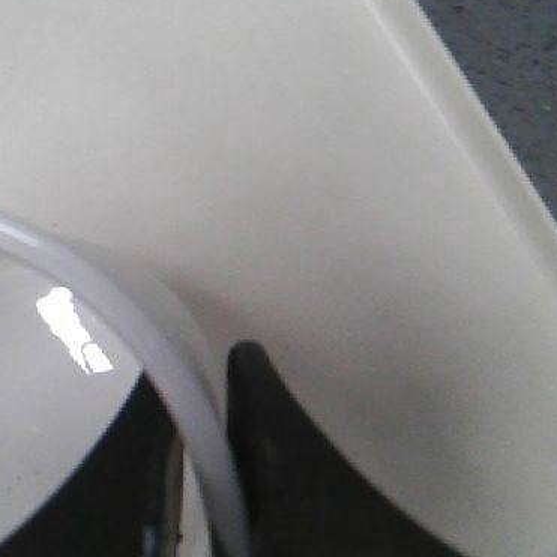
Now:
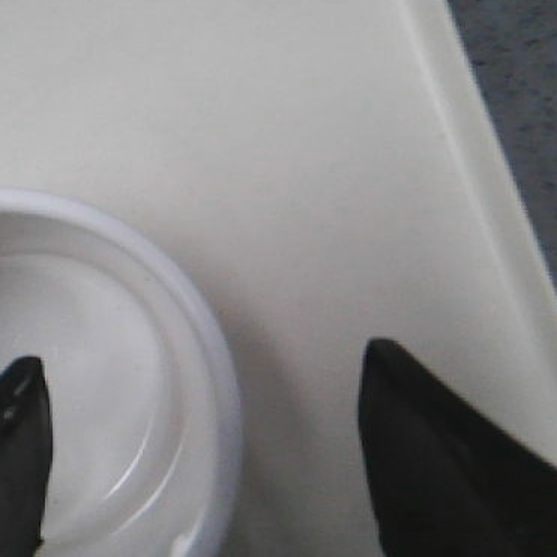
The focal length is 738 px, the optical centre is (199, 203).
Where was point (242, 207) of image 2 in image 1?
[167, 91]
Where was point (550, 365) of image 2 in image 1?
[490, 177]
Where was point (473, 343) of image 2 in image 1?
[415, 172]
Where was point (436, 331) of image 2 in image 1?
[378, 169]
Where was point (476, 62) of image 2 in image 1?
out of view
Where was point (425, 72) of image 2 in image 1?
out of view
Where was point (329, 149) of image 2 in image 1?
[240, 17]
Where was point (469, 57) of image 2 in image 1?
out of view
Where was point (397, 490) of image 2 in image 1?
on the gripper
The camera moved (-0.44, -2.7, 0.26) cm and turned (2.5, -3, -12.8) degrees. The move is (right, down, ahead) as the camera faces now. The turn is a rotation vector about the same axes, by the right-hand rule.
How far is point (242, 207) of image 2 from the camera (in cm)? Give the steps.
Same point in image 1: (167, 91)
Lens distortion: small
With the camera's turn undone = (167, 91) rotated by (-2.5, 3, 12.8) degrees = (227, 124)
Disparity in y = 124 - 207 = -83 px
Pixels from centre = 124 - 203 = -79 px
Depth = (focal length × move down - pixels from centre × move ahead) / disparity = (738 × (-2.7) - (-79) × 0.26) / (-83) = (-1992.6 - (-20.54)) / (-83) = -1972.06 / (-83) = 23.8 cm
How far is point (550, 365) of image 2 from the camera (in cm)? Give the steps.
Same point in image 1: (490, 177)
Lens distortion: small
With the camera's turn undone = (490, 177) rotated by (-2.5, 3, 12.8) degrees = (531, 280)
Disparity in y = 280 - 365 = -85 px
Pixels from centre = 280 - 203 = 77 px
Depth = (focal length × move down - pixels from centre × move ahead) / disparity = (738 × (-2.7) - 77 × 0.26) / (-85) = (-1992.6 - 20.02) / (-85) = -2012.62 / (-85) = 23.7 cm
